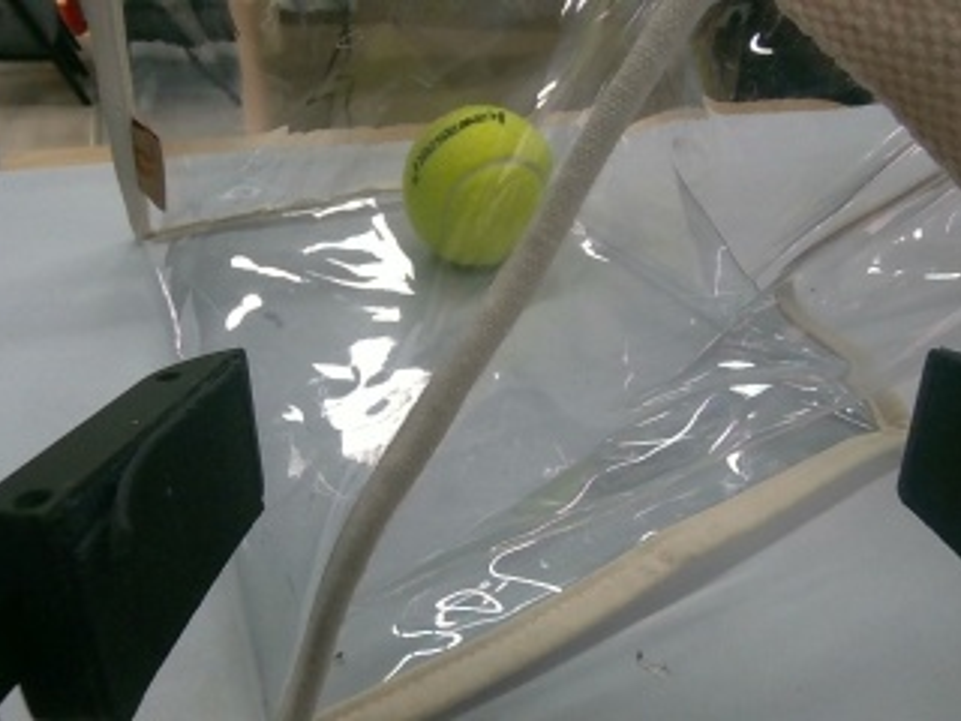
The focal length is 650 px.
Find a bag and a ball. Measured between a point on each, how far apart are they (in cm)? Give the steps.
Bag: at (596, 452), depth ≈ 20.4 cm
Ball: at (475, 181), depth ≈ 25.9 cm
Offset in the image plane ≈ 10.7 cm
Depth offset = 25.9 - 20.4 = 5.5 cm
Total distance = √(offset in the image plane² + depth offset²) = √(10.7² + 5.5²) = 12.0 cm
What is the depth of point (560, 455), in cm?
20.1
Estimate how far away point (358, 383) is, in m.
0.222
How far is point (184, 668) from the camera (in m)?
0.145
